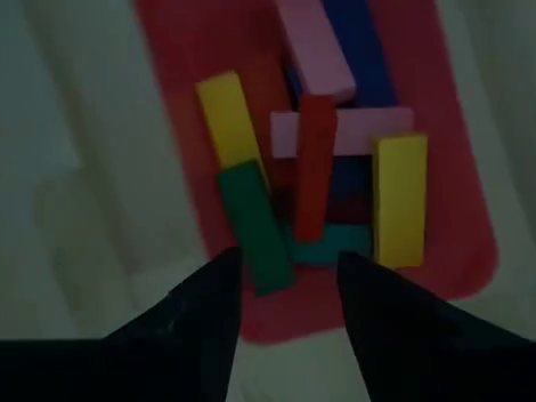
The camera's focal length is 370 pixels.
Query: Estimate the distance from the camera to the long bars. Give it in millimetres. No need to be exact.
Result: 175 millimetres.
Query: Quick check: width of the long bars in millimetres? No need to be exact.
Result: 17 millimetres.
